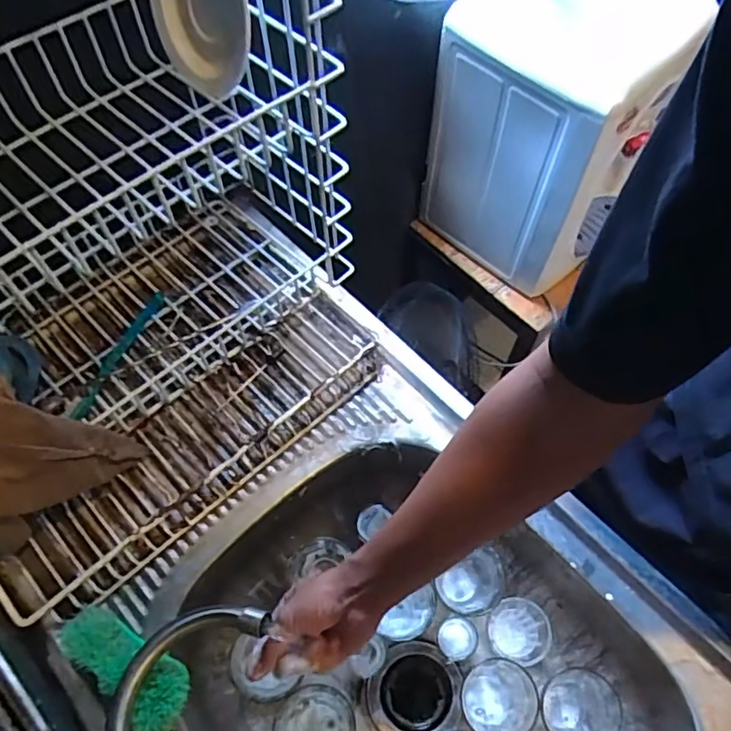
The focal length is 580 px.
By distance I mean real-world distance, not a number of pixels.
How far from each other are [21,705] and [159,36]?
1.945 feet

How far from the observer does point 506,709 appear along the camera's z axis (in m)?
0.58

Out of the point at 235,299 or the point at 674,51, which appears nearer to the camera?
the point at 235,299

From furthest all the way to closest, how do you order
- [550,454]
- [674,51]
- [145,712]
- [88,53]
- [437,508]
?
[674,51] → [88,53] → [145,712] → [437,508] → [550,454]

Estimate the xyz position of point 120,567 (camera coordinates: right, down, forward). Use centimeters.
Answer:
(-23.7, 19.9, 54.8)

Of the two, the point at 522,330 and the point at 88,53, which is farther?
the point at 522,330

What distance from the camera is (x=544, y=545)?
572 mm

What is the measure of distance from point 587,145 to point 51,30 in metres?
0.68

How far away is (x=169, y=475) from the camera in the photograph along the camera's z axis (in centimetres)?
59.1

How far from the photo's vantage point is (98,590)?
531mm

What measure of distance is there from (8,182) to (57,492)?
266 millimetres

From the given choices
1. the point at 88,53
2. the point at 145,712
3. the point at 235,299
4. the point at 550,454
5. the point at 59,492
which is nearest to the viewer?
the point at 550,454

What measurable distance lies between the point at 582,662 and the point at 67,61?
0.79m

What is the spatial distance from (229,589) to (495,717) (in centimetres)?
32.0

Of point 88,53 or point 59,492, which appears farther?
point 88,53

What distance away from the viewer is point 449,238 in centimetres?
118.7

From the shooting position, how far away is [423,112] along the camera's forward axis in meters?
1.03

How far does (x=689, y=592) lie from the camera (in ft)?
1.79

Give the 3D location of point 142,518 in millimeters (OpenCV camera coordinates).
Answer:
(-225, 158, 576)

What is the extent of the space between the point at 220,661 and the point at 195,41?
2.028 feet

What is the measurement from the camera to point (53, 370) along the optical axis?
26.00 inches

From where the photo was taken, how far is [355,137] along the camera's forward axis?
3.291 ft

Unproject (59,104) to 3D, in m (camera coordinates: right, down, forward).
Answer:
(-0.277, -0.232, 0.565)
